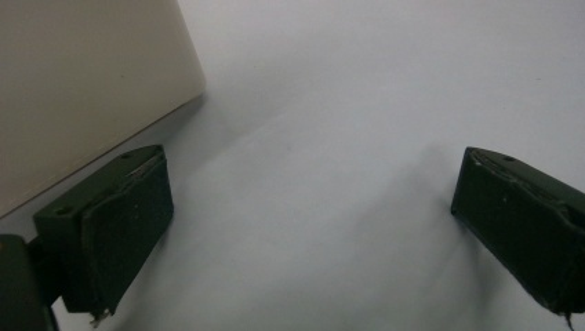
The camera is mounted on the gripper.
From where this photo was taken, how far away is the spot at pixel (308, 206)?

Approx. 9.7 cm.

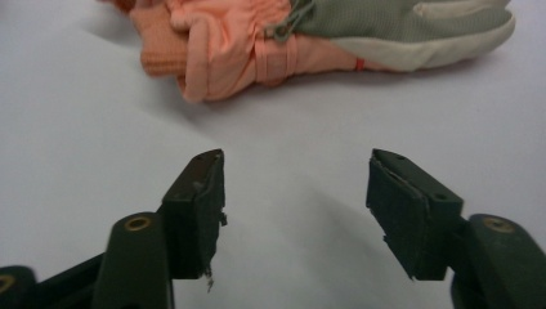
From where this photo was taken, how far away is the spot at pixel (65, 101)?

Approx. 18.3 cm.

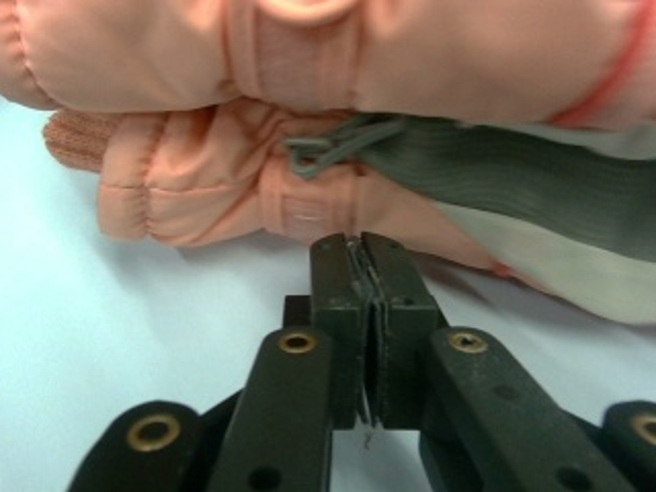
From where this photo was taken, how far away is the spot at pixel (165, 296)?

Approx. 12.9 cm.

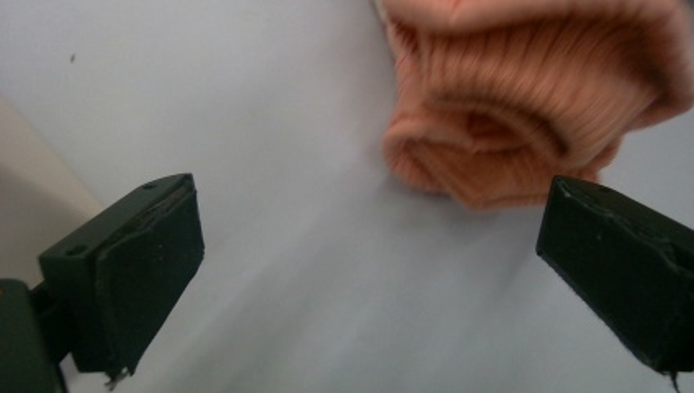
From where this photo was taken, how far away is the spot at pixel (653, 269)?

Approx. 6.0 cm.

